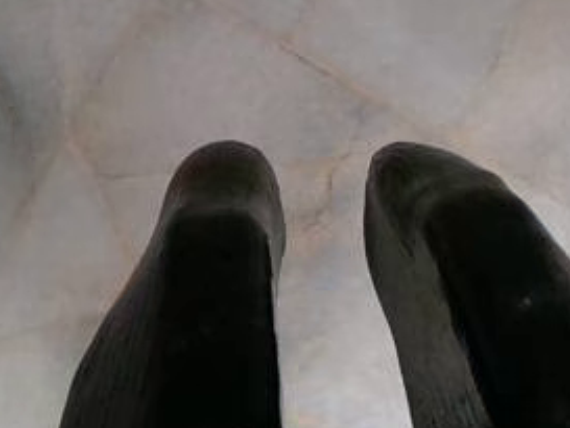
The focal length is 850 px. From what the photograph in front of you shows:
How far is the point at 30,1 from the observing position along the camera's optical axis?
64.2cm

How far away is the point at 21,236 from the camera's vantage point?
2.124 ft

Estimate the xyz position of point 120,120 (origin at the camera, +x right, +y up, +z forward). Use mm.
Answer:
(-128, 73, 647)

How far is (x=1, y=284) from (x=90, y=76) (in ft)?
0.576

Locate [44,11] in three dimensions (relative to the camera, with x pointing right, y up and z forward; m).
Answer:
(-0.189, 0.159, 0.643)

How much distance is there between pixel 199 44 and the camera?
2.126 feet

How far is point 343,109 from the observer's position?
0.655 metres

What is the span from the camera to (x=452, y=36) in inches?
25.84

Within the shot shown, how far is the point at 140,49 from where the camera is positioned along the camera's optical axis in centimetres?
64.6

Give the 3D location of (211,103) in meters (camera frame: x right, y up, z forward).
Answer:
(-0.057, 0.086, 0.650)

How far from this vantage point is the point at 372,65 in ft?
2.147

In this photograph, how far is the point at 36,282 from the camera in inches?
25.56

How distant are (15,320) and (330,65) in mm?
313

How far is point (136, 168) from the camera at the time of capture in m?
0.649
